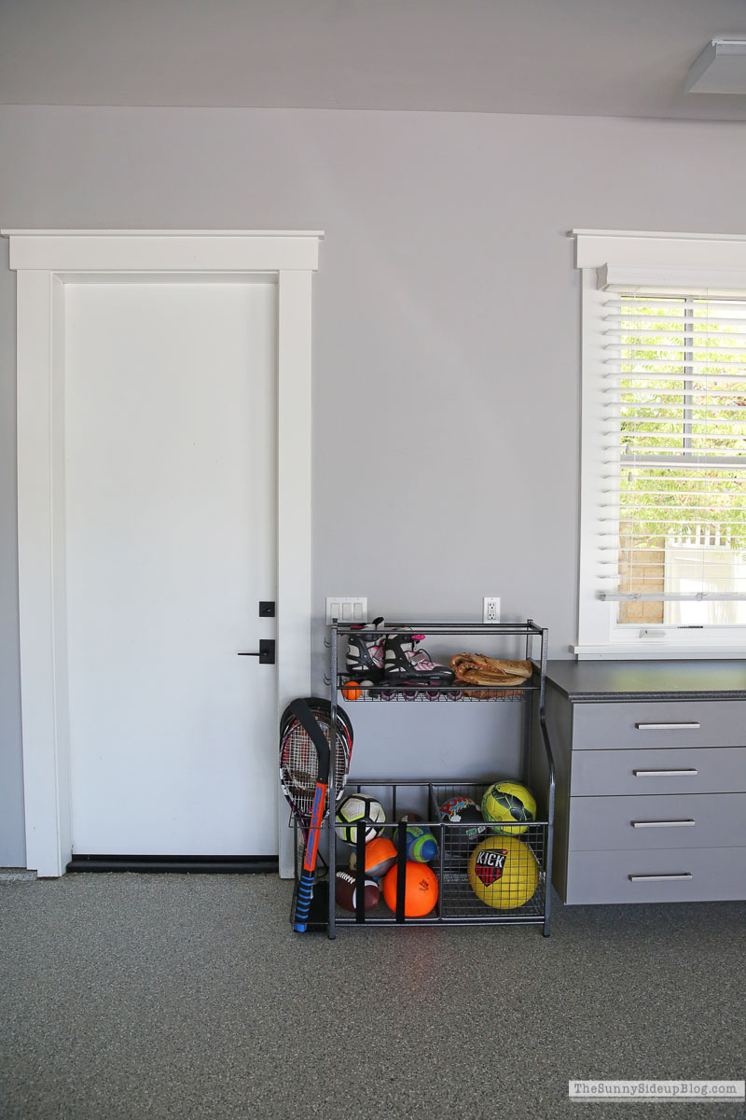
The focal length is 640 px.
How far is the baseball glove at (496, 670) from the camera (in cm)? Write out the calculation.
Edges: (449, 666), (532, 675)
Physical size ≈ 27.5 cm
Apparent size = √((532 − 449)² + (675 − 666)²) = 83 px
Distance = focal length × physical size ÷ apparent size = 640 × 27.5 ÷ 83 = 212.0 cm
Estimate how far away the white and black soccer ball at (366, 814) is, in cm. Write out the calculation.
Edges: (354, 793), (354, 844)
Physical size ≈ 17.3 cm
Apparent size = 844 − 793 = 51 px
Distance = focal length × physical size ÷ apparent size = 640 × 17.3 ÷ 51 = 217.1 cm
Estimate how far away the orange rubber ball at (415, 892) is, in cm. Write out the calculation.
Edges: (410, 860), (410, 917)
Physical size ≈ 18.4 cm
Apparent size = 917 − 860 = 57 px
Distance = focal length × physical size ÷ apparent size = 640 × 18.4 ÷ 57 = 206.6 cm
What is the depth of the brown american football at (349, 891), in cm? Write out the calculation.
Edges: (335, 891), (379, 891)
Physical size ≈ 14.6 cm
Apparent size = 379 − 335 = 44 px
Distance = focal length × physical size ÷ apparent size = 640 × 14.6 ÷ 44 = 212.4 cm
